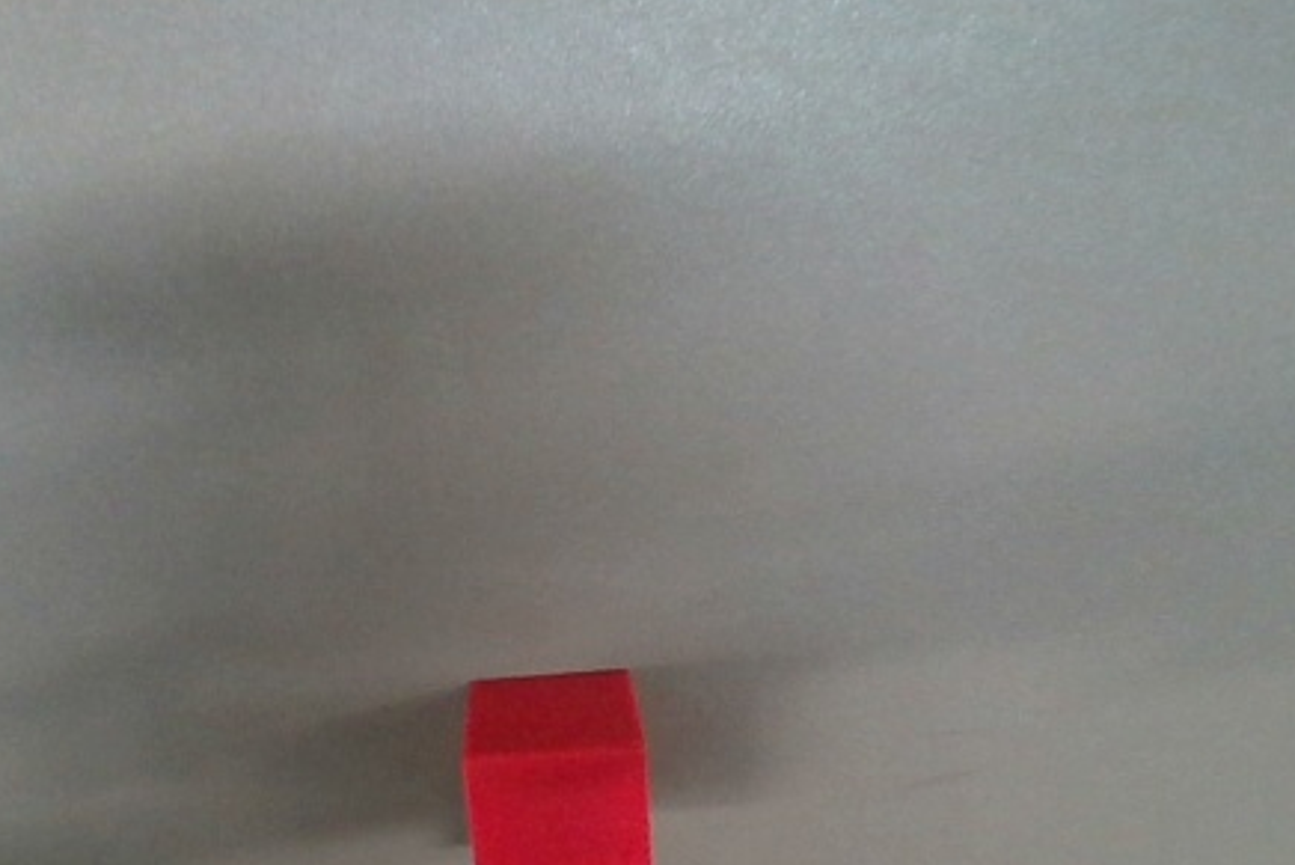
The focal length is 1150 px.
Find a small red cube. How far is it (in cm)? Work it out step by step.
Position in the image: (562, 792)
Edge pixels: (468, 799), (651, 786)
Span in pixels = sqrt((651 - 468)^2 + (799 - 786)^2) = 183 px
Actual span: about 3.6 cm
Distance from the camera = focal length * actual span / span in pixels = 1150 * 3.6 / 183 = 22.6 cm
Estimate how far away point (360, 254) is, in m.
0.219
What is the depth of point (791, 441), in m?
0.230
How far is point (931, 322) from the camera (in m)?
0.221
